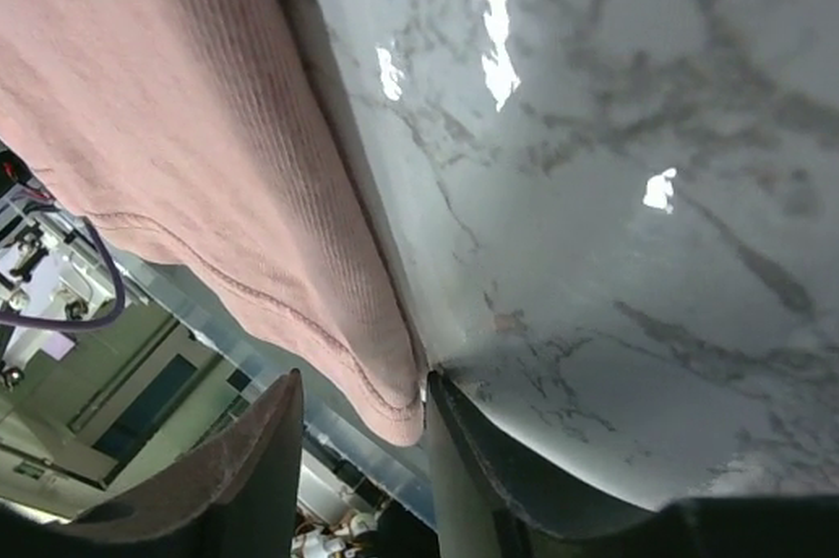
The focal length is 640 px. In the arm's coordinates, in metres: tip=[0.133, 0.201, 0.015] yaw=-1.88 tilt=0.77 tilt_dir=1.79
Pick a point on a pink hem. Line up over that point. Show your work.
Pink hem: pixel (164, 124)
Where the gripper would land: (365, 389)
Gap right in the picture ~ -0.049 m
Gap up in the picture ~ 0.055 m
Picture right, in the arm's axes = (cos(yaw), sin(yaw)) = (cos(-1.88), sin(-1.88)) = (-0.304, -0.953)
Picture up, in the arm's axes = (-sin(yaw), cos(yaw)) = (0.953, -0.304)
Move = gap right * picture right + gap up * picture up = -0.049 * (-0.304, -0.953) + 0.055 * (0.953, -0.304) = (0.067, 0.030) m
Target = tip + move = (0.133, 0.201) + (0.067, 0.030) = (0.200, 0.231) m
Distance to move = sqrt(0.067**2 + 0.030**2) = 0.073 m
Already lined up (within 0.02 m)? 0.073 >= 0.02, so no
